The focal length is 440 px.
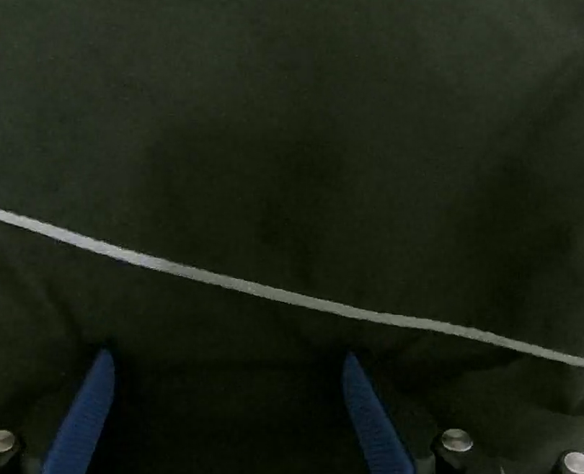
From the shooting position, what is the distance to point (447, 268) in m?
0.12

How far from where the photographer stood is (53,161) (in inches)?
4.40

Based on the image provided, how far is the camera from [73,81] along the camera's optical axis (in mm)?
113

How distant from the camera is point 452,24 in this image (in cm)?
12.9

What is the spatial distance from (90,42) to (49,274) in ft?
0.23

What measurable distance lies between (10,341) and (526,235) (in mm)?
157

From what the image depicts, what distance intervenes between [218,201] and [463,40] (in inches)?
3.74

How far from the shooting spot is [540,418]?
4.68 inches

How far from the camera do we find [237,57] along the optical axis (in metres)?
0.12

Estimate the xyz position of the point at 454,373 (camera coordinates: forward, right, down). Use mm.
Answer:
(122, 49, 40)

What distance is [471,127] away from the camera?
12.7 centimetres

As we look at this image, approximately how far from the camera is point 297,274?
0.389 feet

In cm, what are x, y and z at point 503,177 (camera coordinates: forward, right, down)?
(12.7, 6.6, -1.8)

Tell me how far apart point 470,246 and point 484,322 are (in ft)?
0.07

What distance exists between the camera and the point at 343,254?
4.73 inches

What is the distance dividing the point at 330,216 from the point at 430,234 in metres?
0.03

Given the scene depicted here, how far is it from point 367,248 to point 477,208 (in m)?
0.04

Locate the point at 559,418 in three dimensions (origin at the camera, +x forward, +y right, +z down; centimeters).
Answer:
(12.0, 9.1, 5.8)
